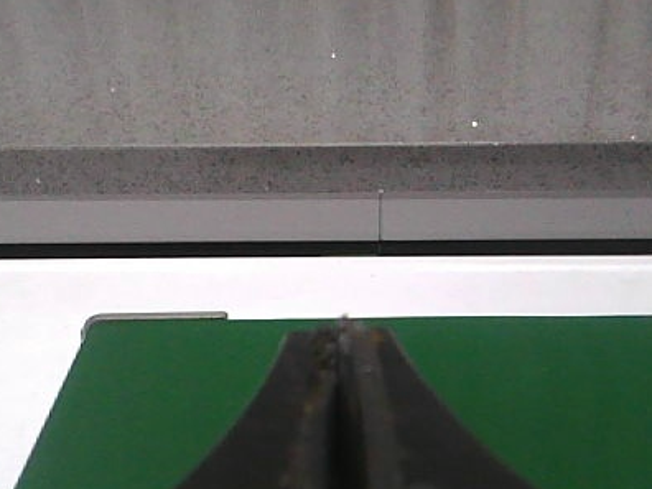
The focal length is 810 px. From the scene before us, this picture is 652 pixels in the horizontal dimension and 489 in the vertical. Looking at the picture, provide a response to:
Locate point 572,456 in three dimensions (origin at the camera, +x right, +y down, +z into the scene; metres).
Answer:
(0.106, 0.091, 0.353)

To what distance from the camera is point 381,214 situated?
0.608 m

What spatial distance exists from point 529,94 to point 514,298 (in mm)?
175

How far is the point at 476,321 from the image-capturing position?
0.435m

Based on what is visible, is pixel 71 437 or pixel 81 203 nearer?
pixel 71 437

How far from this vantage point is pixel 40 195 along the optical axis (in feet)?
1.970

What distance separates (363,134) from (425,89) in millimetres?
97

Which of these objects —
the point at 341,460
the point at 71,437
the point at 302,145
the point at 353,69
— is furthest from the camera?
the point at 353,69

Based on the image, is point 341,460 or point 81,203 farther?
point 81,203

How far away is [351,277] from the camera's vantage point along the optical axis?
0.596 meters

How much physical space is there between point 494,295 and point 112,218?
0.289 meters

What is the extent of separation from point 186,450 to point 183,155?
0.265 meters

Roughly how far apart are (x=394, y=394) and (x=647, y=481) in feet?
0.935

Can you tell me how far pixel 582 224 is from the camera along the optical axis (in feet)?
1.997

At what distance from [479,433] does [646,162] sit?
0.967ft

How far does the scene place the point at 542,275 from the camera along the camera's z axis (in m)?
0.591

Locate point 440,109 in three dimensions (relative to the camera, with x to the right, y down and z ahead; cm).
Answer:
(8.8, -10.4, 61.7)

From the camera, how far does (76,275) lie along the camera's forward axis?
1.995 feet

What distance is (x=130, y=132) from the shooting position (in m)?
0.595

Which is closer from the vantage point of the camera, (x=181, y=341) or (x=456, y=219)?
(x=181, y=341)

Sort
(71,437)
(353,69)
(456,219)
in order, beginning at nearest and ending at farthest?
(71,437)
(456,219)
(353,69)

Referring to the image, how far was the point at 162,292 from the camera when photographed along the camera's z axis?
1.924 ft

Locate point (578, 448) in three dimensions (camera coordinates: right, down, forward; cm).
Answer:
(11.0, 8.8, 35.8)
